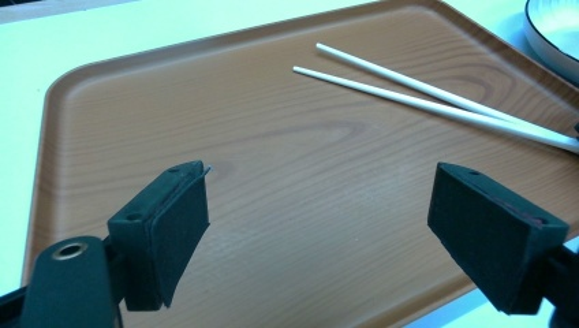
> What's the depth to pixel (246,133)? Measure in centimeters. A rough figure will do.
22 centimeters.
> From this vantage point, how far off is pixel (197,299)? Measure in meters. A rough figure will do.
0.15 meters.
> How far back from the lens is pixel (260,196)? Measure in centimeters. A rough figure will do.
19 centimeters.
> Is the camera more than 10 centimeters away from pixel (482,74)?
Yep.
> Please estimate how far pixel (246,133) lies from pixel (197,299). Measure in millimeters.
114 millimeters.
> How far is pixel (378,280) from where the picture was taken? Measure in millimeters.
155 millimeters.
